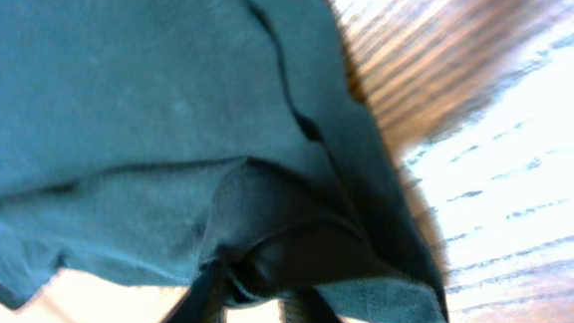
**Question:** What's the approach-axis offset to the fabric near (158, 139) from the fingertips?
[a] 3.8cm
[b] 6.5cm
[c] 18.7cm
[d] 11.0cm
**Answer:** [a]

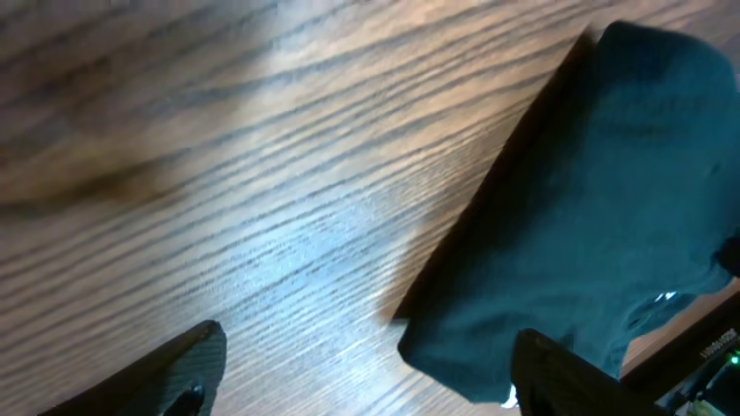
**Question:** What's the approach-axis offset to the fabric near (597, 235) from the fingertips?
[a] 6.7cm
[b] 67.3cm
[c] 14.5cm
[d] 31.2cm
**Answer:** [a]

